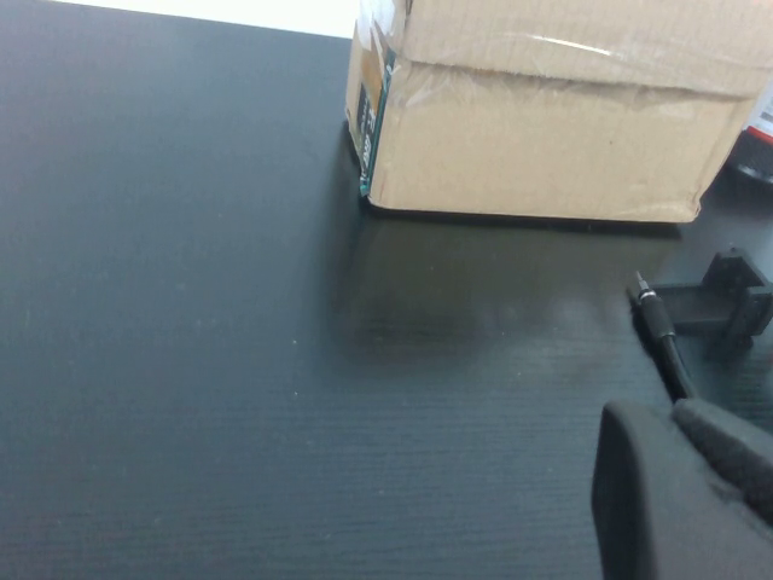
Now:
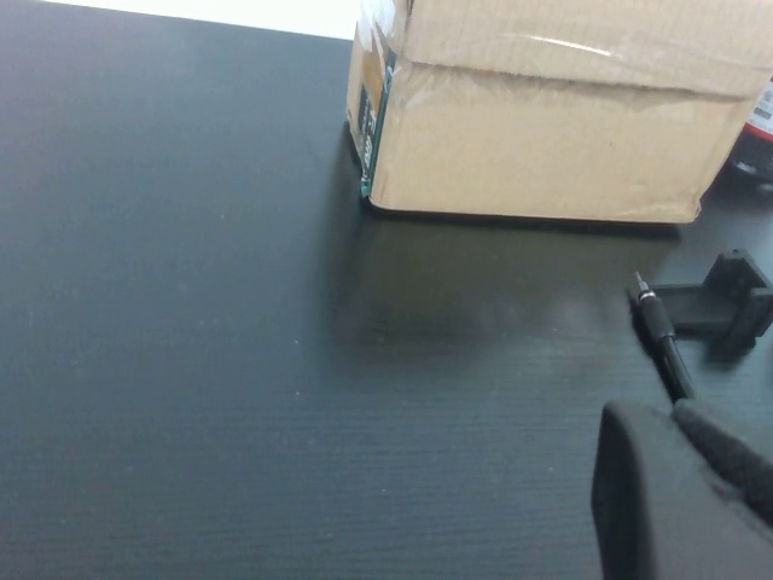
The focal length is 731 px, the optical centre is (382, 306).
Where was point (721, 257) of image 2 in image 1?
[718, 256]
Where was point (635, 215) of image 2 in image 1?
[635, 215]
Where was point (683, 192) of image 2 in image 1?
[683, 192]
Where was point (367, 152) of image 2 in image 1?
[366, 151]
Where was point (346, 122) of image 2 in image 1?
[344, 121]
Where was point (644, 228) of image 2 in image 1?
[644, 228]
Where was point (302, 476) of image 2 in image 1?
[301, 477]
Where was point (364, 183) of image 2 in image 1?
[363, 182]
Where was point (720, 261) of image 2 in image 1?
[717, 260]
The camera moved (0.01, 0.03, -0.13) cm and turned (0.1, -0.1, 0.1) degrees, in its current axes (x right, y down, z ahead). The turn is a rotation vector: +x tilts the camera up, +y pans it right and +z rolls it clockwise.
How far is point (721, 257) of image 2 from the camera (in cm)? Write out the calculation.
Match in image 1: (718, 256)
Lens distortion: small
Without the rotation = (718, 256) rotated by (-0.1, 0.1, -0.1) degrees = (719, 257)
Shift in x = 719 - 721 = -2 px, too small to triangulate
Estimated depth ≈ 37.6 cm
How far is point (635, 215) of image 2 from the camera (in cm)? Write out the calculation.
Match in image 1: (635, 215)
Lens distortion: small
Without the rotation = (635, 215) rotated by (-0.1, 0.1, -0.1) degrees = (636, 216)
Shift in x = 636 - 635 = 1 px, too small to triangulate
Estimated depth ≈ 43.2 cm
